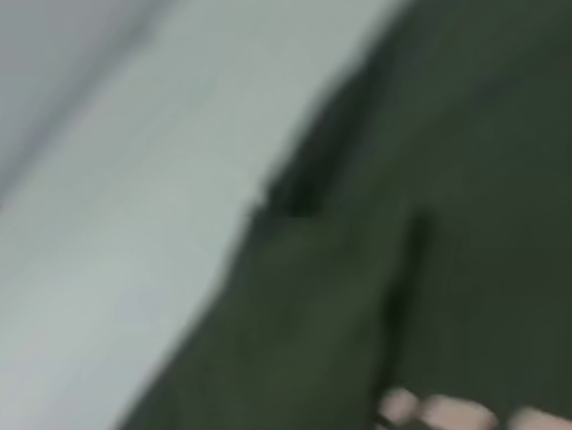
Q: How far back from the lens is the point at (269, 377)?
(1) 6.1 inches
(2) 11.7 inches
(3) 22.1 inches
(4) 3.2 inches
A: 3
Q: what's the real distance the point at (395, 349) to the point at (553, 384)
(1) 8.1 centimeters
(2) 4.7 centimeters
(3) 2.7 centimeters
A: 1
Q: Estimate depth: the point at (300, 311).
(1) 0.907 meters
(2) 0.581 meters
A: 2
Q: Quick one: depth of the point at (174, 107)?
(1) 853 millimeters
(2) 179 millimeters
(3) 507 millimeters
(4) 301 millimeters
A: 1
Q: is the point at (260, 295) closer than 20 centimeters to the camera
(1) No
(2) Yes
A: 1
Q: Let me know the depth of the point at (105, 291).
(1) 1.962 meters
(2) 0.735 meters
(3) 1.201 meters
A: 2
